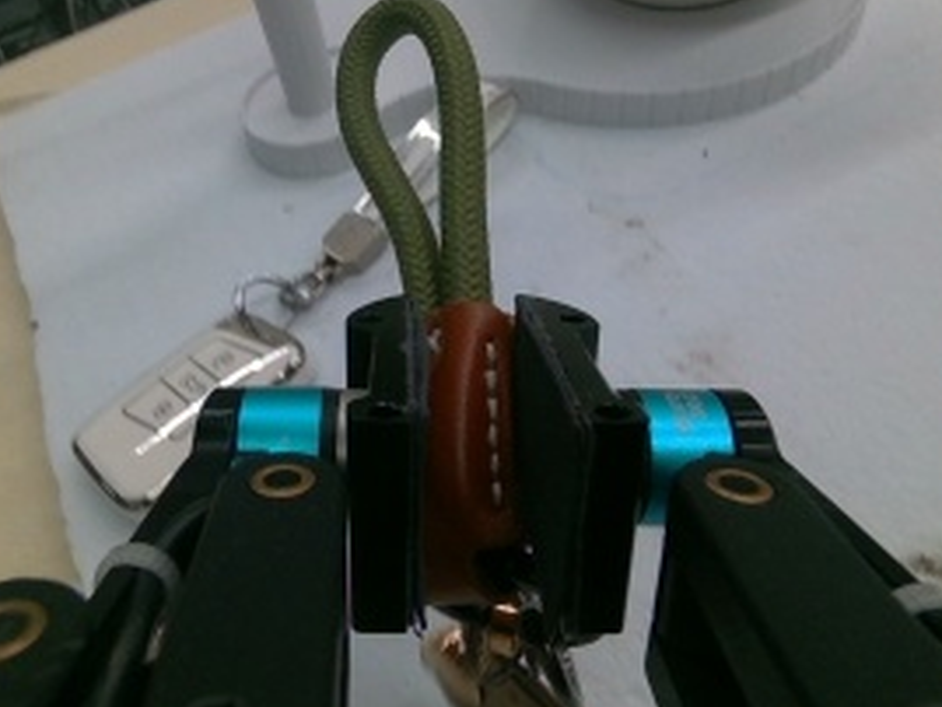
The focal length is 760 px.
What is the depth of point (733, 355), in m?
0.213
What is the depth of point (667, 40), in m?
0.277
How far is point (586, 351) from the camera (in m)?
0.091
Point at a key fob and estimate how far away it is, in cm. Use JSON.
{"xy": [131, 442], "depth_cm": 21.1}
